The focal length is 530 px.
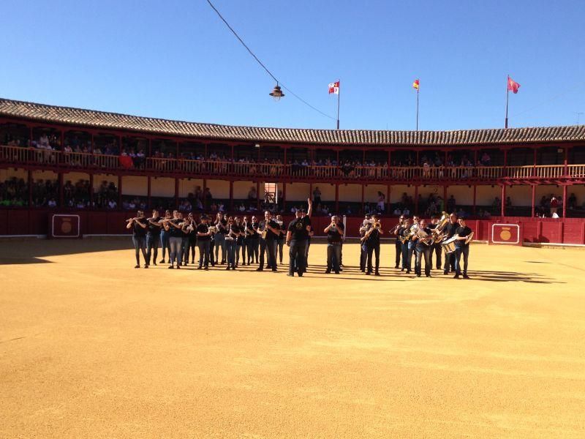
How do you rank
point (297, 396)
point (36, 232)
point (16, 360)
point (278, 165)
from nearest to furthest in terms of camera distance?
point (297, 396) < point (16, 360) < point (36, 232) < point (278, 165)

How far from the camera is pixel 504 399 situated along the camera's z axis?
463 centimetres

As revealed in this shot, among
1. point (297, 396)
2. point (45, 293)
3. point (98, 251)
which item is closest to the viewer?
point (297, 396)

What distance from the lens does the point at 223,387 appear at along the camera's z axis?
15.8 feet

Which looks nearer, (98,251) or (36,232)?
(98,251)

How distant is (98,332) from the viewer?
6785 mm

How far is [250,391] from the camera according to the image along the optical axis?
15.5 ft

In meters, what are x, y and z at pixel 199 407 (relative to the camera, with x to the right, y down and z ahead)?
(-0.76, 1.55, 4.34)

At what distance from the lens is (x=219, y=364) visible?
5531 mm

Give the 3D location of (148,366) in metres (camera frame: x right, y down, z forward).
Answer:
(-1.48, 1.51, 5.40)

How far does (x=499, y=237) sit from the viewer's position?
29547 millimetres

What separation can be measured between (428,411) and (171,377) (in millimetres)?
2414

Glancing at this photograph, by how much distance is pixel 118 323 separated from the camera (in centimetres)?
730

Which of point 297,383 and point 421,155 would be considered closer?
point 297,383

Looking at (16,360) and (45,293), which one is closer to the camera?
(16,360)

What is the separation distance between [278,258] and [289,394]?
1359 centimetres

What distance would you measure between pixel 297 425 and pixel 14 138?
28.2 meters

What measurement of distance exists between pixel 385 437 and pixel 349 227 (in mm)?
28863

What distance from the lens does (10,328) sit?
6.85 metres

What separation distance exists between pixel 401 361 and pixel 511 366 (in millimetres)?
1161

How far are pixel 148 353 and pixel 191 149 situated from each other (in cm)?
2949

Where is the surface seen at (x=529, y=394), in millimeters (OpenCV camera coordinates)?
(2138, 1582, 4746)

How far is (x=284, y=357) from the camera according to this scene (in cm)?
581
